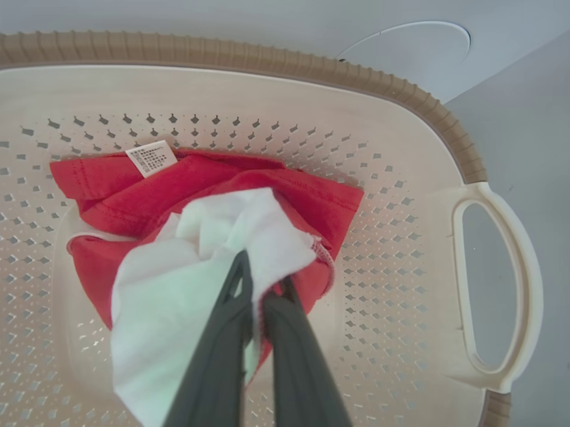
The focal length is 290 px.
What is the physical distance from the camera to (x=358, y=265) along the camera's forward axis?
8.54 inches

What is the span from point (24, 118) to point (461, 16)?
28.5cm

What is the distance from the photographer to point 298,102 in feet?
0.567

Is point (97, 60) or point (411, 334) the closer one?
point (97, 60)

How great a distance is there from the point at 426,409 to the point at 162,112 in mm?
231

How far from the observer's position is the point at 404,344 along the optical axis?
0.179m

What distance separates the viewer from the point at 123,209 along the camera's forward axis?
7.66 inches

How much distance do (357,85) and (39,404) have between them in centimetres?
29.8

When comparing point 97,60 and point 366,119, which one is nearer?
point 97,60

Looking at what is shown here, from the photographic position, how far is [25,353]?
7.47 inches

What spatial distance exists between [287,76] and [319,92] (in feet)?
0.067

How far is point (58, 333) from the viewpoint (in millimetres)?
210

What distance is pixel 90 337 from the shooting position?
0.220 meters

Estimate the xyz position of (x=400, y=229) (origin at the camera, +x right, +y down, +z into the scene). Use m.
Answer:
(0.073, 0.011, 0.187)

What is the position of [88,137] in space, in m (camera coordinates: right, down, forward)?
(-0.126, -0.049, 0.177)

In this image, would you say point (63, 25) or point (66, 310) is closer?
point (63, 25)

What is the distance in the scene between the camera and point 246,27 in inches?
7.18

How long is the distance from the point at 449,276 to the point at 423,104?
93 mm

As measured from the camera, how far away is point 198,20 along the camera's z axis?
0.554 feet

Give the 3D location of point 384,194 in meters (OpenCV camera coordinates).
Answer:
(0.065, -0.012, 0.193)

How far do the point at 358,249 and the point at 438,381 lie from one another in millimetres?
94
